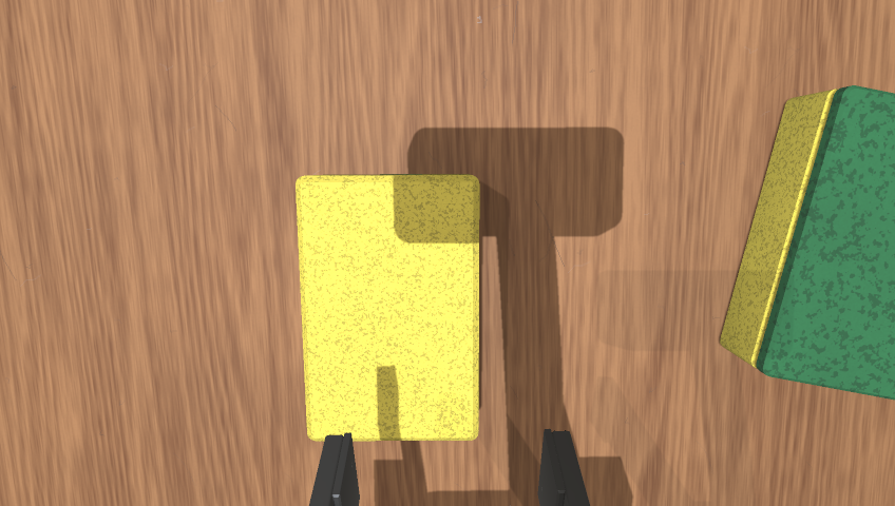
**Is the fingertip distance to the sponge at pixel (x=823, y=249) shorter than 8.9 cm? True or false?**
False

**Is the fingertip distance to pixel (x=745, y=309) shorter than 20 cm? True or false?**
True

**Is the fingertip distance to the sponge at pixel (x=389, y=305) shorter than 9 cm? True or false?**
True

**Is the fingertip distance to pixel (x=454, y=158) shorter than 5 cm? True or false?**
False

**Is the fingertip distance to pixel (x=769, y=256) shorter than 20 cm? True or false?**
True

